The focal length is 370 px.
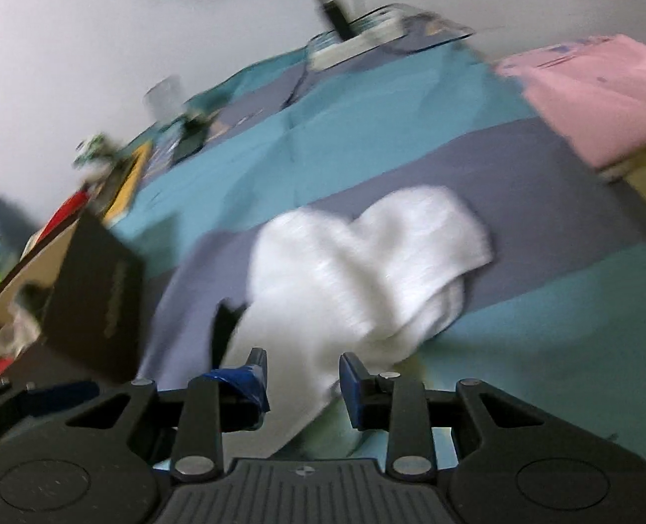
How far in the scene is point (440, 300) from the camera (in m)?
0.204

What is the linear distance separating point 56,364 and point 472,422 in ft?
0.979

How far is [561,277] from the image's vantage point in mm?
197

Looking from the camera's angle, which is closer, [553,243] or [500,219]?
[553,243]

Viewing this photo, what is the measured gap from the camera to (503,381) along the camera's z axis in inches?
7.08

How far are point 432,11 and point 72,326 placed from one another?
0.723m

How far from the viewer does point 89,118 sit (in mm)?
629

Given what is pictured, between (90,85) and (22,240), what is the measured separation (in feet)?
1.858

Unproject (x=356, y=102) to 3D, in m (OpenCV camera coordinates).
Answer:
(0.042, -0.190, 0.413)

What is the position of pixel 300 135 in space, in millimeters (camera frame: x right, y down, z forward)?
(-26, -150, 421)

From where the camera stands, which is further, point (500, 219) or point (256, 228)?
point (256, 228)

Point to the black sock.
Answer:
[222, 329]

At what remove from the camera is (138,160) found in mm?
654

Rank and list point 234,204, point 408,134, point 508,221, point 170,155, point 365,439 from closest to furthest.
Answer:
point 365,439, point 508,221, point 408,134, point 234,204, point 170,155

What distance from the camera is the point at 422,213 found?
0.228 metres

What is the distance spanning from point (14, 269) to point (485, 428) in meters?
0.559

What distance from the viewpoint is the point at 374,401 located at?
9.2 cm

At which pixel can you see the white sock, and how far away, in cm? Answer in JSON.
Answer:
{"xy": [356, 272], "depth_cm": 21.4}

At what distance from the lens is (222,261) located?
1.133 feet
